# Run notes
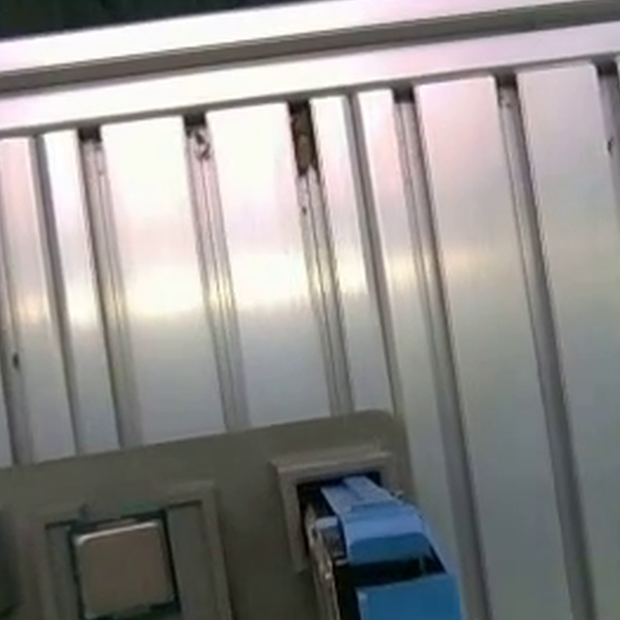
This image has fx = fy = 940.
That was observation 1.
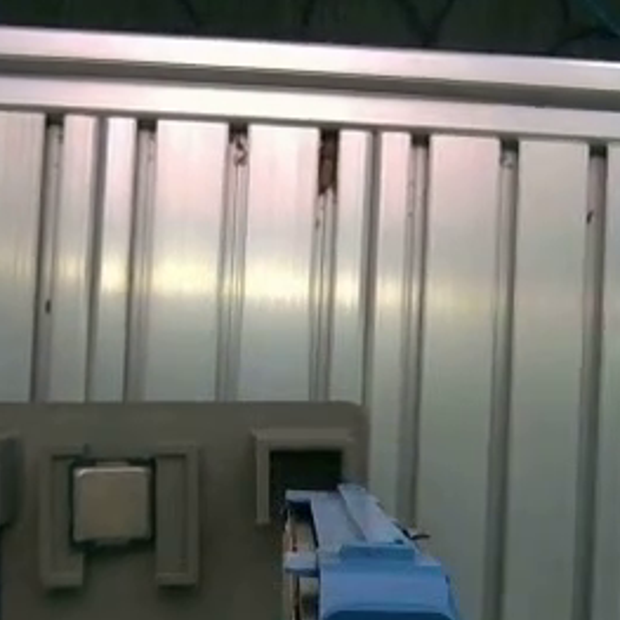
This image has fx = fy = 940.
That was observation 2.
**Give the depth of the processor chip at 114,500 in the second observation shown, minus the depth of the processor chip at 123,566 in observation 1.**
56 millimetres.

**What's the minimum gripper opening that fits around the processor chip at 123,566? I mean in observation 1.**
33 millimetres.

